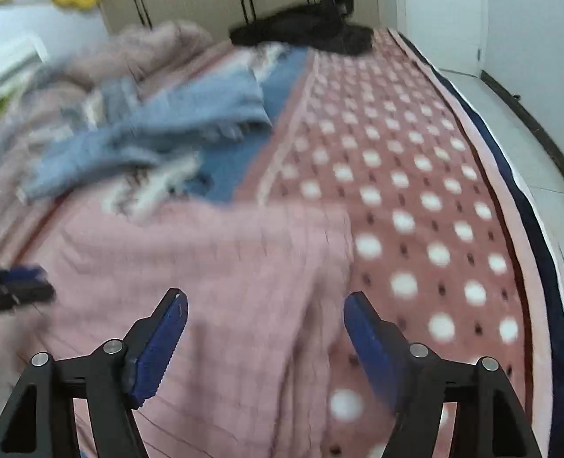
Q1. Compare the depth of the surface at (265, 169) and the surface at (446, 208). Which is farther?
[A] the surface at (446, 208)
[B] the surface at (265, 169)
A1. B

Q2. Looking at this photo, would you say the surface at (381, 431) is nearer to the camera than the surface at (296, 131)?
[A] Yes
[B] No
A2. A

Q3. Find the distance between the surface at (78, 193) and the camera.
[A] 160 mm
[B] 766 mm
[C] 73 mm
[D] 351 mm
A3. D

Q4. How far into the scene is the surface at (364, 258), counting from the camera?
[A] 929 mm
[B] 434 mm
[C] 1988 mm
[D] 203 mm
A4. D

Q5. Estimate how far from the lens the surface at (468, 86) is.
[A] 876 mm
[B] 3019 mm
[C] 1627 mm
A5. C

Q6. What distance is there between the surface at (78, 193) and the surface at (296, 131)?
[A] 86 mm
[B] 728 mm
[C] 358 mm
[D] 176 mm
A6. C

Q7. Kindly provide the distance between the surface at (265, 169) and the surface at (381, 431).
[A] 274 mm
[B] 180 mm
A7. A

